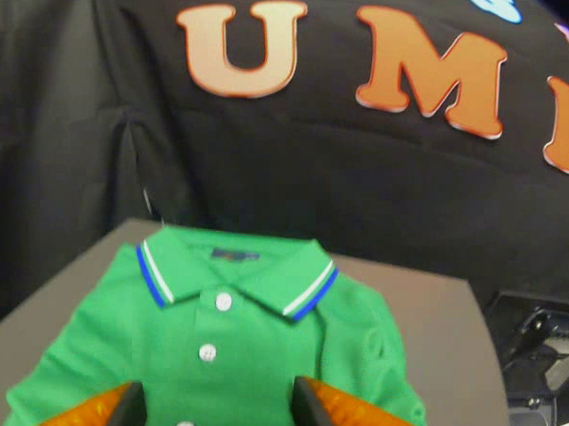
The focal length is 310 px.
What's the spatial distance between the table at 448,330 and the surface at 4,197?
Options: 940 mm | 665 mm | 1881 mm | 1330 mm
940 mm

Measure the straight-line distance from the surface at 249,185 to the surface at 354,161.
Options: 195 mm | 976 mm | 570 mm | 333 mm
333 mm

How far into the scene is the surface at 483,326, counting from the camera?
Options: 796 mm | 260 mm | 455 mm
260 mm

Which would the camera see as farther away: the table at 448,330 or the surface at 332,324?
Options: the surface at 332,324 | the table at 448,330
the table at 448,330

